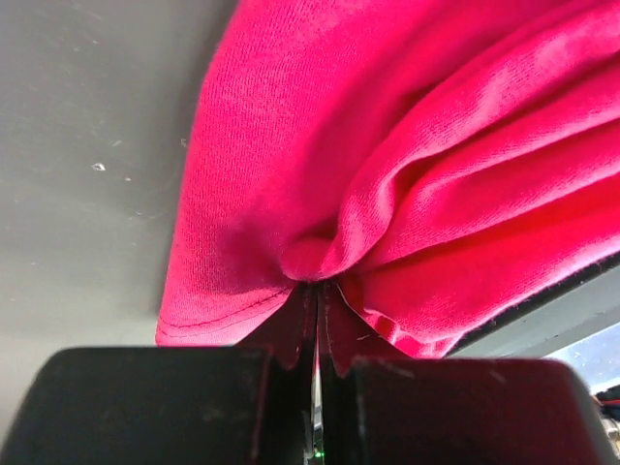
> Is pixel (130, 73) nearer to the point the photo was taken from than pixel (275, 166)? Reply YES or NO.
YES
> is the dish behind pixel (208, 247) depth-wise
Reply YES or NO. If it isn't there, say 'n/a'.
n/a
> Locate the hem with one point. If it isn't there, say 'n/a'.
(215, 331)
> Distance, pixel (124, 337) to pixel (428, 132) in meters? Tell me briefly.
Looks like 0.138 meters.
